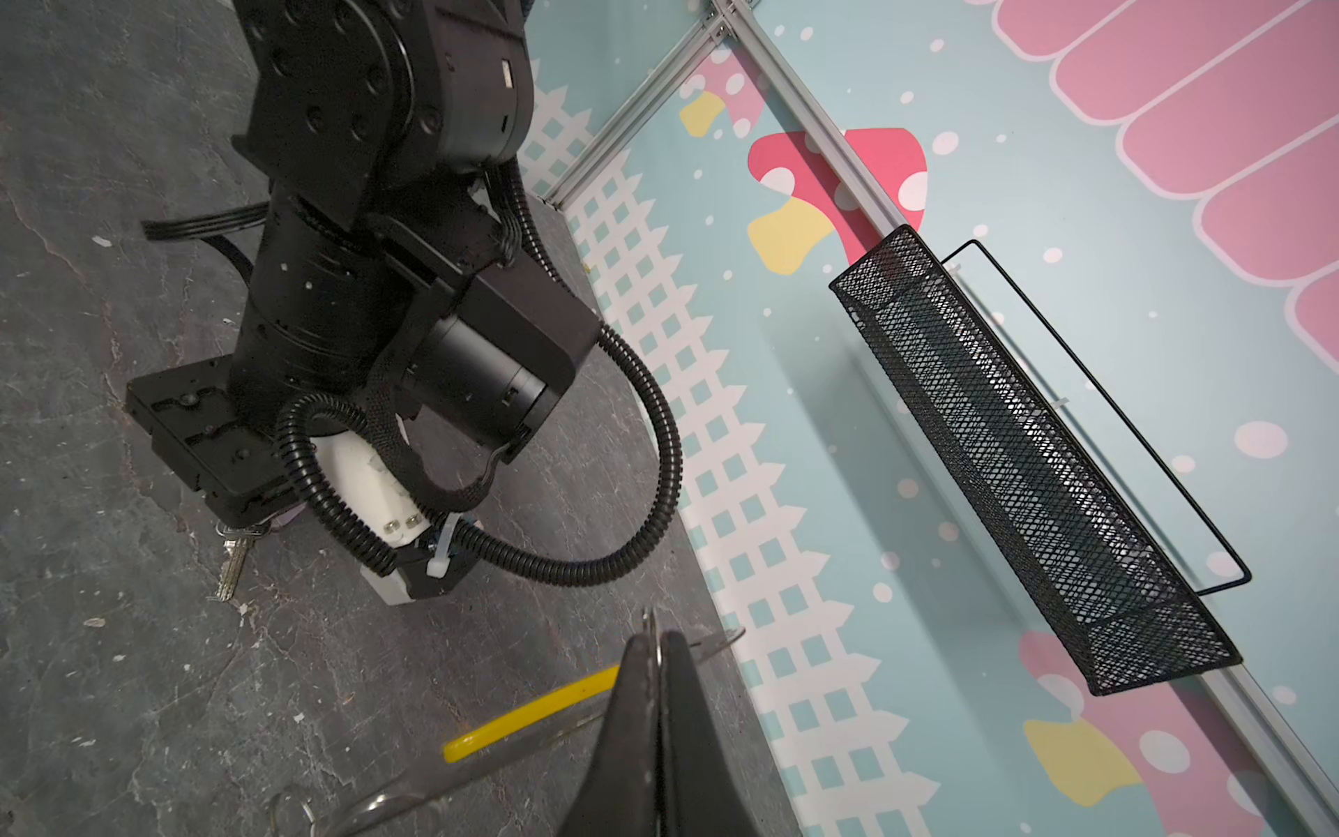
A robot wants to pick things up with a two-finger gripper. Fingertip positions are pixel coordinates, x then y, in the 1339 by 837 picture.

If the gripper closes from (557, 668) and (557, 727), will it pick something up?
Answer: Yes

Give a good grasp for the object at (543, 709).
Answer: [[553, 663], [557, 735]]

